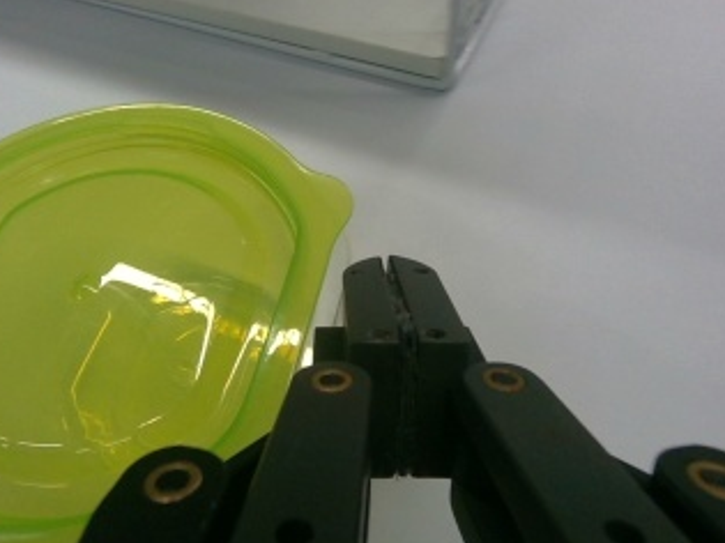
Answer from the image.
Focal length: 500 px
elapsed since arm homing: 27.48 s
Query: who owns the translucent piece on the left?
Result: can't tell from the photo
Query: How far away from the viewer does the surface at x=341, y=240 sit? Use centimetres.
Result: 17.5 cm.
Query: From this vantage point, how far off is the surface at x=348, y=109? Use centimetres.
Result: 20.7 cm.
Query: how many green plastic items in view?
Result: just one
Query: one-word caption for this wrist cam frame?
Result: Gripper
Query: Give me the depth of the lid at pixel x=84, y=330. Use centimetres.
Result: 16.5 cm.
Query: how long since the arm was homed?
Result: 27.48 s
